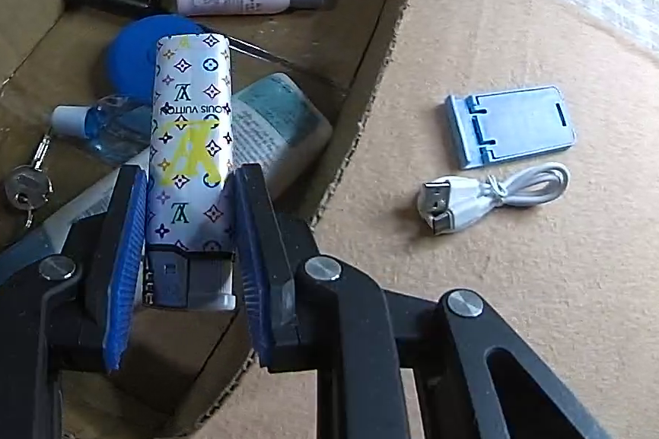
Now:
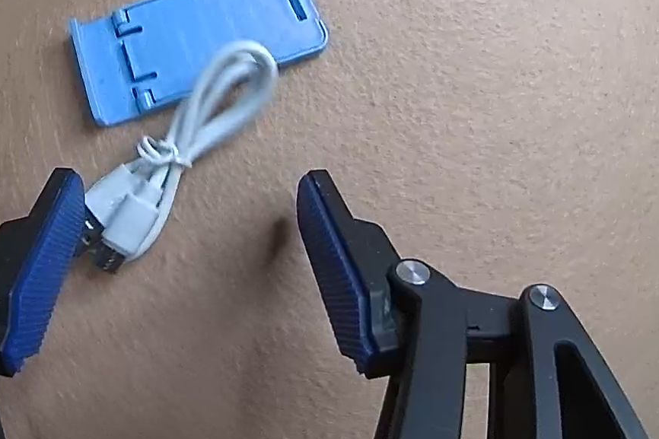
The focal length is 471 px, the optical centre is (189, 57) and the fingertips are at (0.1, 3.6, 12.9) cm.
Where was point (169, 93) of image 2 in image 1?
[501, 155]
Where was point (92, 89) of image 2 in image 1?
[464, 142]
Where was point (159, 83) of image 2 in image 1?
[496, 147]
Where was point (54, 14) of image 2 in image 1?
[425, 87]
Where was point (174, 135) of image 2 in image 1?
[506, 179]
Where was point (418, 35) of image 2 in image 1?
[611, 147]
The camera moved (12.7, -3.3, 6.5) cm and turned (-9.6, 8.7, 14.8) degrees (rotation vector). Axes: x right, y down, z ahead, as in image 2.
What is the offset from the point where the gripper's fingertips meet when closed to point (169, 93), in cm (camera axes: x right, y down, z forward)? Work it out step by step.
Same point in image 1: (501, 155)
Lens distortion: too large to triangulate
Depth by eye ~ 14.2 cm
Right of the camera = (x - centre x) * depth / focal length = (169 - 189) * 14.2 / 471 = -0.6 cm
Down from the camera = (y - centre y) * depth / focal length = (93 - 57) * 14.2 / 471 = 1.1 cm
From the fingertips = (right, down, depth) - fingertips = (-0.6, 1.1, 14.2) - (0.1, 3.6, 12.9) = (-0.7, -2.5, 1.3) cm
Is that point where the fingertips would close? no
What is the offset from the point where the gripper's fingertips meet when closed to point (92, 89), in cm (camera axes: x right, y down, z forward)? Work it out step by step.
Same point in image 1: (464, 142)
Lens distortion: too large to triangulate
Depth by eye ~ 14.0 cm
Right of the camera = (x - centre x) * depth / focal length = (92 - 189) * 14.0 / 471 = -2.9 cm
Down from the camera = (y - centre y) * depth / focal length = (89 - 57) * 14.0 / 471 = 1.0 cm
From the fingertips = (right, down, depth) - fingertips = (-2.9, 1.0, 14.0) - (0.1, 3.6, 12.9) = (-3.0, -2.6, 1.1) cm
Is that point where the fingertips would close? no
